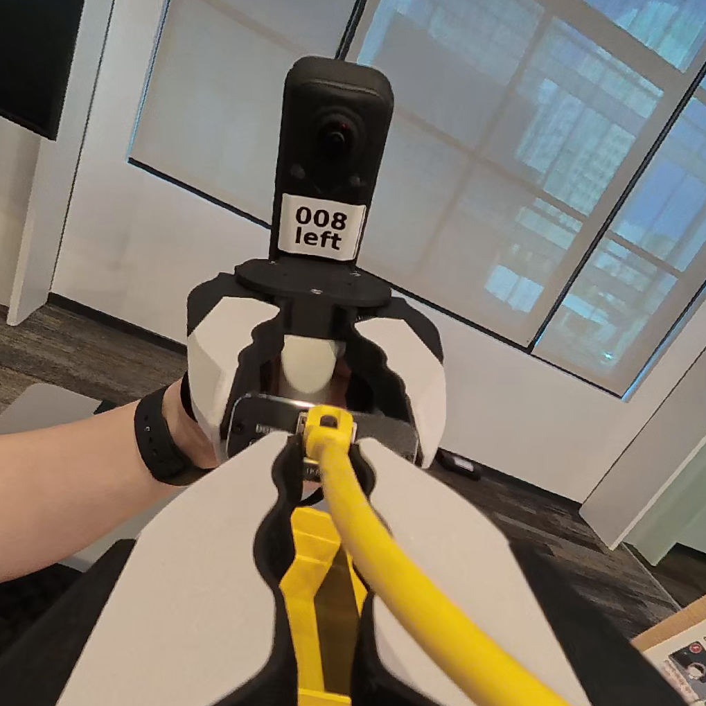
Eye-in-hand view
I need to know if the point at <443, 460> is closer than 6 metres to the camera.
Yes
which of the point at <454, 425> and the point at <211, 617> does the camera see from farther away
The point at <454, 425>
What's the depth of the point at <495, 235> in this frame in m? Roughly is fine.
3.1 metres
Please report the distance between the lens and the point at <148, 540>. Measure in m. Roughly is fine.
0.1 metres
distance camera the point at <671, 590>
Measure in m. Roughly is fine.
3.0 metres
